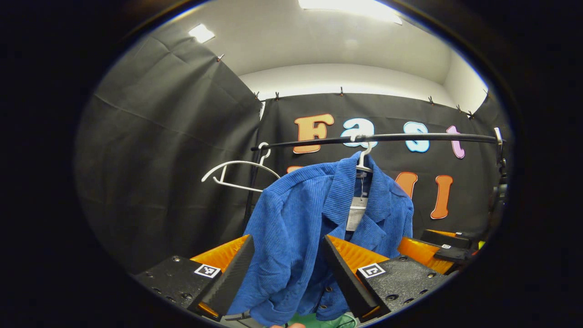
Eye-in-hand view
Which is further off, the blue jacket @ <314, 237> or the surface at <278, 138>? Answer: surface at <278, 138>
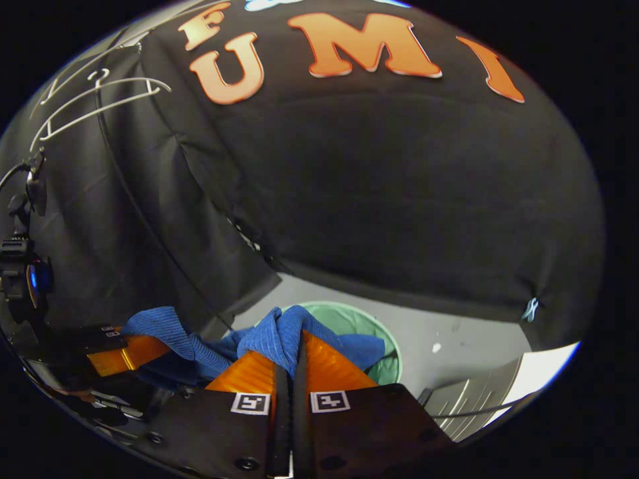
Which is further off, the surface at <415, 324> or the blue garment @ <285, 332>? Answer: surface at <415, 324>
